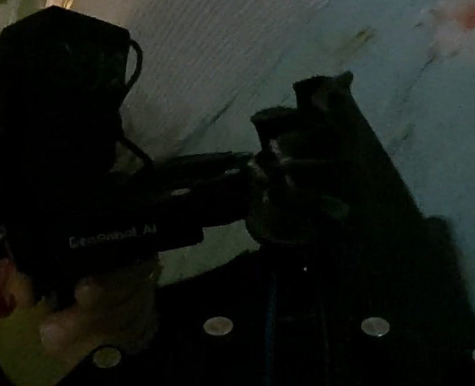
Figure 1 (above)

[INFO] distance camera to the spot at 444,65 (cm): 26.1
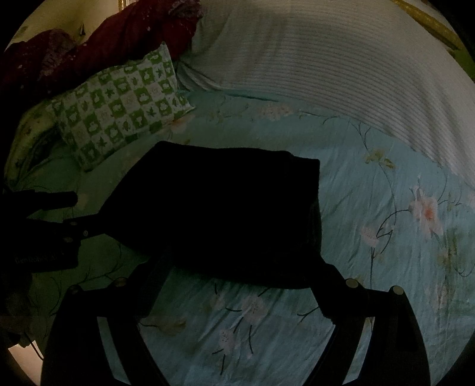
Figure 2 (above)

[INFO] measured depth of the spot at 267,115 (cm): 35.8
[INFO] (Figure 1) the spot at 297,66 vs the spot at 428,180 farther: spot at 297,66
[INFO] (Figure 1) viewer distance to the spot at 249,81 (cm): 54.7
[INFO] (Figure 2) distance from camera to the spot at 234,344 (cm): 12.8
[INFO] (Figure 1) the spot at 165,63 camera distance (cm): 57.4
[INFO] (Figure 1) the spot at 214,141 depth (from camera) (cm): 60.4
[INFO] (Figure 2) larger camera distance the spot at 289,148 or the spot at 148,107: spot at 148,107
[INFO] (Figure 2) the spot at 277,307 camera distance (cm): 15.2
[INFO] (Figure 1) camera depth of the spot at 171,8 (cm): 48.4
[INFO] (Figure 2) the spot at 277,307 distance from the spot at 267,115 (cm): 35.0
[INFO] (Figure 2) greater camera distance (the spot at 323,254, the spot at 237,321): spot at 323,254
